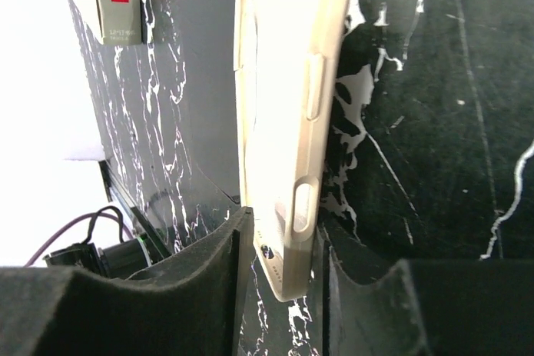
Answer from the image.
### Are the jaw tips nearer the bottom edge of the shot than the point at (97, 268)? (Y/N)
N

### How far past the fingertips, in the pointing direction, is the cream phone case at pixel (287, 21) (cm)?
2.5 cm

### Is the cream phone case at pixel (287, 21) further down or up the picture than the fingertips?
up

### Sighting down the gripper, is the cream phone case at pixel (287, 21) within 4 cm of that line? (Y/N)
N

